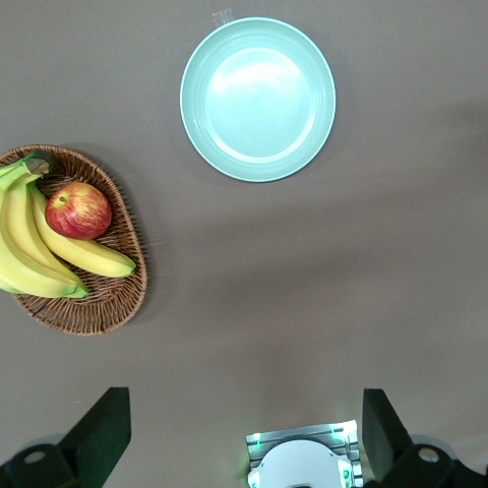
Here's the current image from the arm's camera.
1. How far away is the pale mint-green plate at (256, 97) from the hand's fingertips? [centimetres] A rough figure will do. Reply in plain English.
I estimate 44cm.
